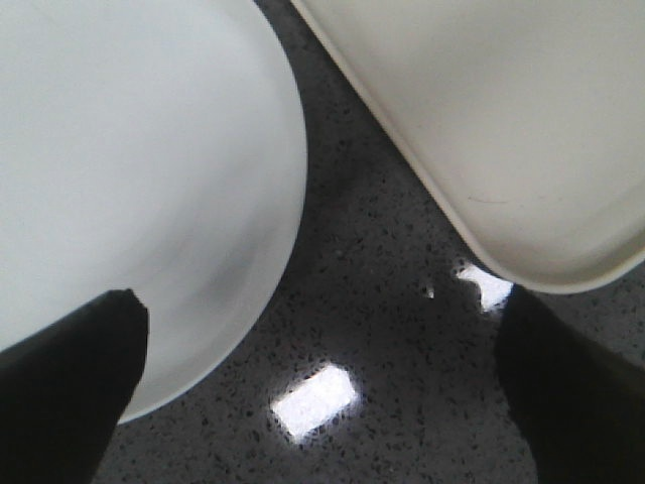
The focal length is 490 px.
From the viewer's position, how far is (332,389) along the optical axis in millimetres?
181

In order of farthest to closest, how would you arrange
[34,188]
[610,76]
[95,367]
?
1. [34,188]
2. [610,76]
3. [95,367]

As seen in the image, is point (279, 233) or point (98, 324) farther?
point (279, 233)

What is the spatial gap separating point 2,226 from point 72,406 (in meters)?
0.145

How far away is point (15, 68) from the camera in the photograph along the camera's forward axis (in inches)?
7.75

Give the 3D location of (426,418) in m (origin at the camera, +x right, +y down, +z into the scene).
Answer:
(0.037, 0.071, 0.177)

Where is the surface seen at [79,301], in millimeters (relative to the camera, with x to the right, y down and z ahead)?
(-93, 31, 190)

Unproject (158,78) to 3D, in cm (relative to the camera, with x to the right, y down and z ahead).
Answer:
(-6.4, -5.5, 19.2)

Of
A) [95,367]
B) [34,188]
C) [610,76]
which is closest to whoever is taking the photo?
[95,367]

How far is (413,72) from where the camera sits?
7.16 inches

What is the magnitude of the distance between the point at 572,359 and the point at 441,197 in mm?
94

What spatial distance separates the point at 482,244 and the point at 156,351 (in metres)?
0.121

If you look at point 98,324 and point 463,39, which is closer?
point 98,324

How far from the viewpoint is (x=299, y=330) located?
183 millimetres

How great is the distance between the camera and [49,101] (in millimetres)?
195

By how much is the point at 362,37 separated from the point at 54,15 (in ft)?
0.397

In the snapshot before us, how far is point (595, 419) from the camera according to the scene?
0.073 m

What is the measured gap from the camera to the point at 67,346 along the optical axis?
0.079m

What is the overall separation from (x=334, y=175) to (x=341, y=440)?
0.096 m

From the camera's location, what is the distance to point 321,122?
7.36 inches

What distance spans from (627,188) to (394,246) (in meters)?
0.082

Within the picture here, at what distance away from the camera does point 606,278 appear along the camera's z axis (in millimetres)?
162

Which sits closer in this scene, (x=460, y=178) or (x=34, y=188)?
(x=460, y=178)
